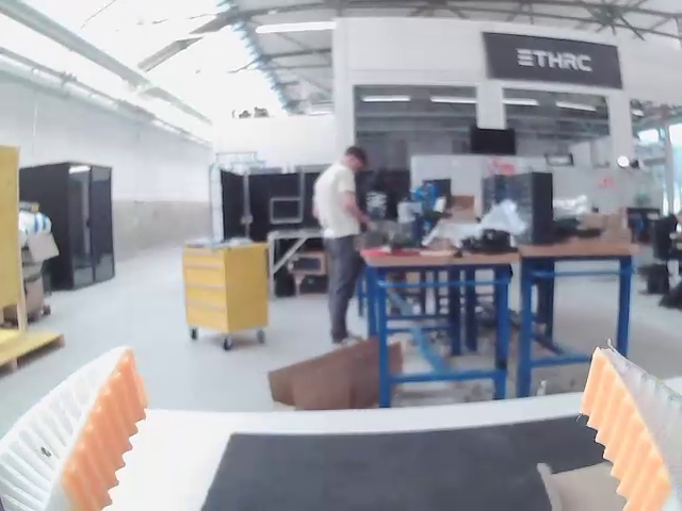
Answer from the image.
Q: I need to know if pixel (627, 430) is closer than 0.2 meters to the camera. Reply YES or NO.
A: YES.
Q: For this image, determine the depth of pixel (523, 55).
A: 506.9 centimeters.
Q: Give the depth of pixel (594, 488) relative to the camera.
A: 47.4 centimeters.
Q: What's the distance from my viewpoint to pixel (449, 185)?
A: 456.0 centimeters.
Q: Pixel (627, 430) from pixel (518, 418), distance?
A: 103.3 centimeters.
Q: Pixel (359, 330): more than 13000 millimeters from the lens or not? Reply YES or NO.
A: NO.
